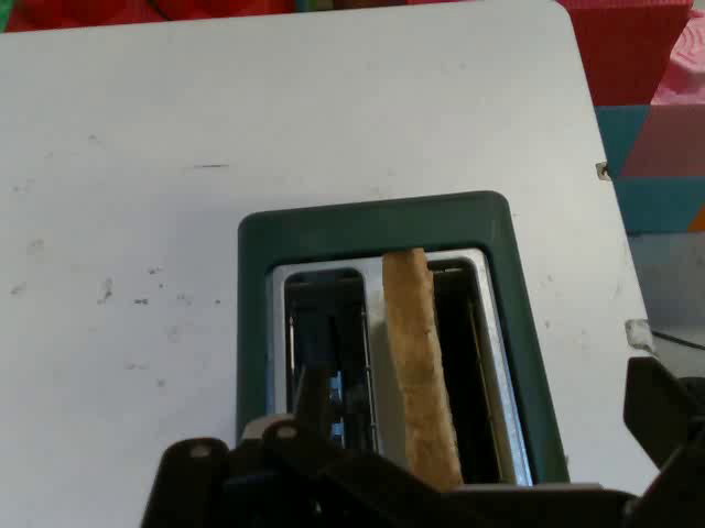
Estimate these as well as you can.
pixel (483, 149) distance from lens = 53.3 centimeters.
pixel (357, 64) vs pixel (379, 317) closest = Pixel (379, 317).
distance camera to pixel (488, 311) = 28.1 centimeters.
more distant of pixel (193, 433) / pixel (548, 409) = Pixel (193, 433).
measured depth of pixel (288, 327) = 29.3 centimeters.
